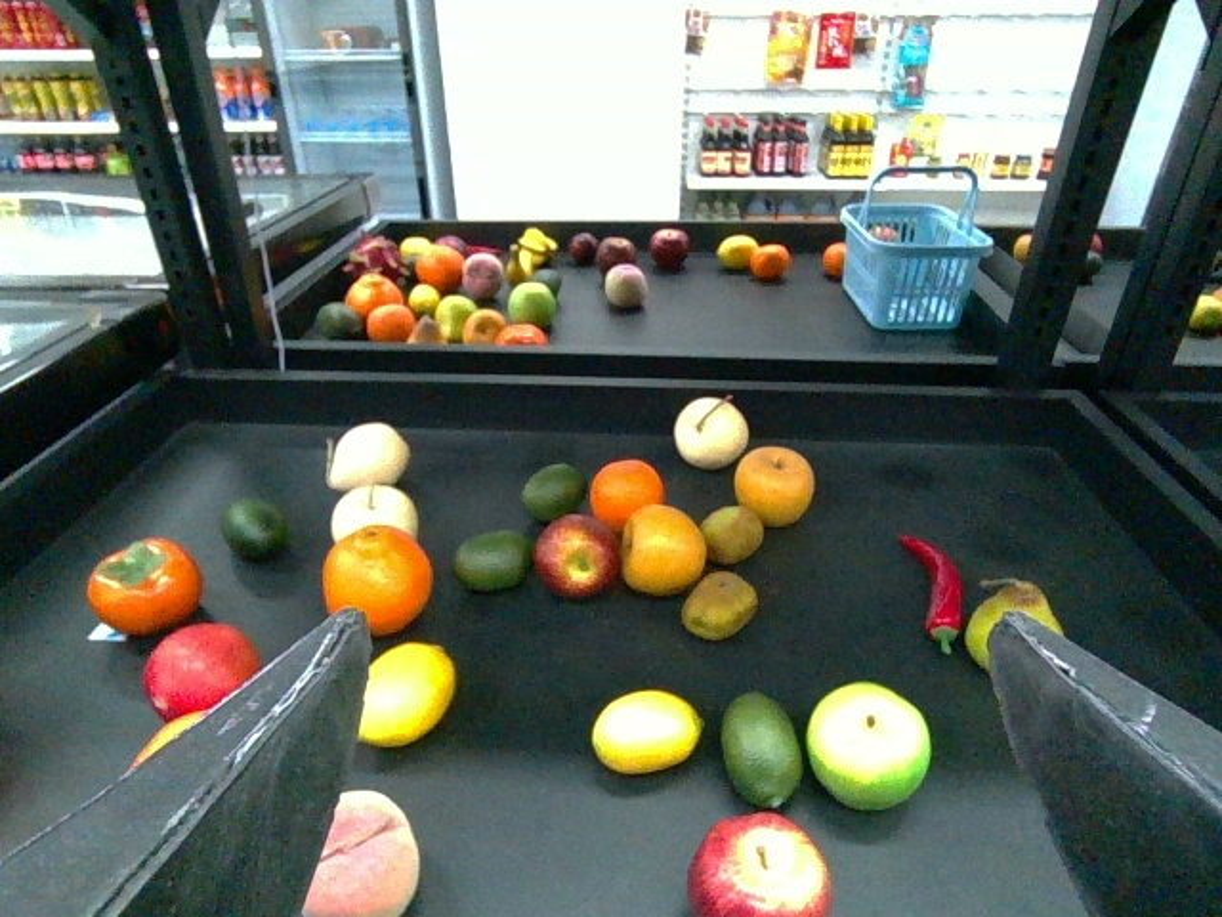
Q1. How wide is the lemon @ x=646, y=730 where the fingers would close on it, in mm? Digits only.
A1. 81

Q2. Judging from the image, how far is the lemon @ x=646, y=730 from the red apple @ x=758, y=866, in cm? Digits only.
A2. 13.2

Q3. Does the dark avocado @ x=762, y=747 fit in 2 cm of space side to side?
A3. no

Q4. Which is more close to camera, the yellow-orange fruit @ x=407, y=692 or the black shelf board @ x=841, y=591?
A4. yellow-orange fruit

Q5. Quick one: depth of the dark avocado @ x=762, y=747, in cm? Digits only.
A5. 52.4

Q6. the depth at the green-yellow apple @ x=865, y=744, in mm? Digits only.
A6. 507

